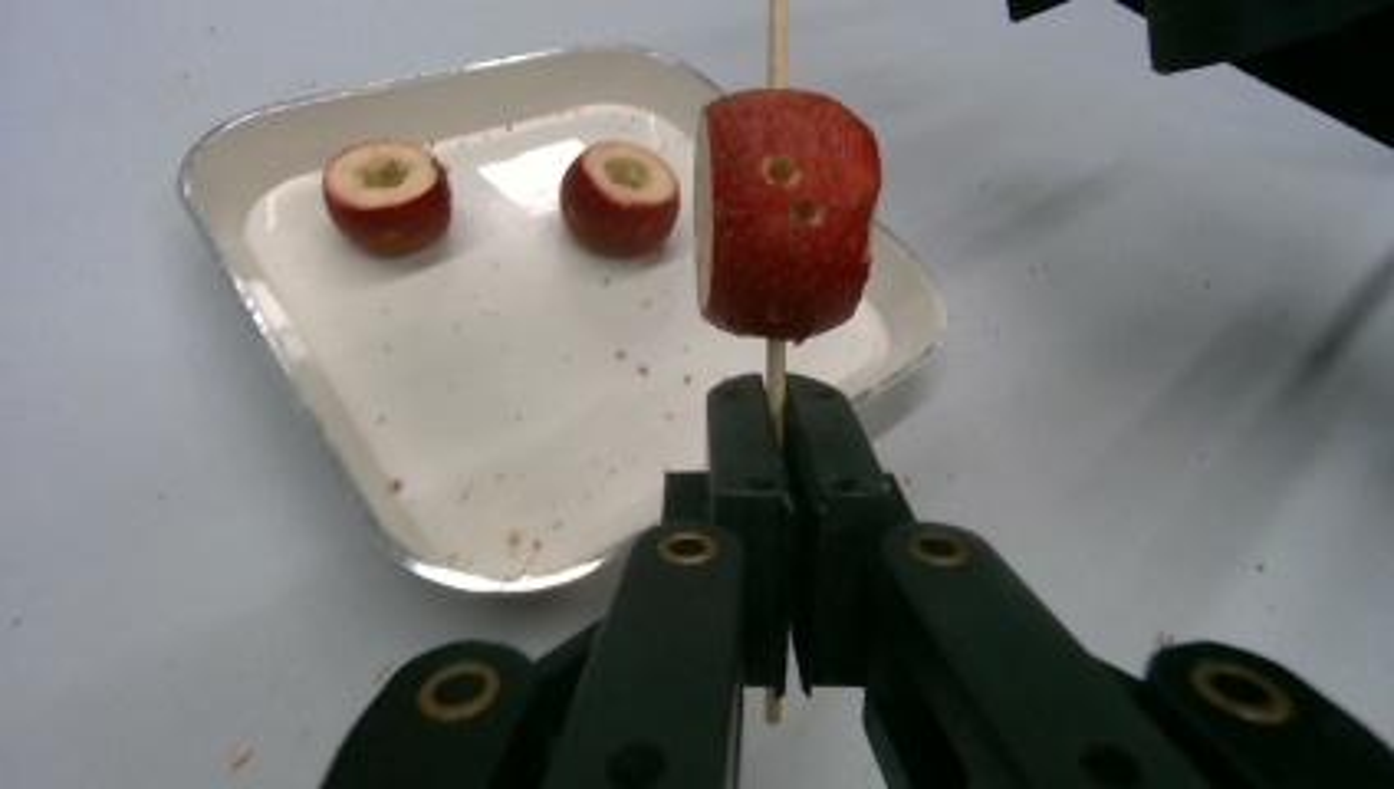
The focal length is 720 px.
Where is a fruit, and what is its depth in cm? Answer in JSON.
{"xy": [787, 189], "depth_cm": 7.2}
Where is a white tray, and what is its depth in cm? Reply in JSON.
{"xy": [504, 363], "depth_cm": 16.7}
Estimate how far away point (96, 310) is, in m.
0.158
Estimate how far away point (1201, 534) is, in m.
0.180
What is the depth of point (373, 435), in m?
0.149
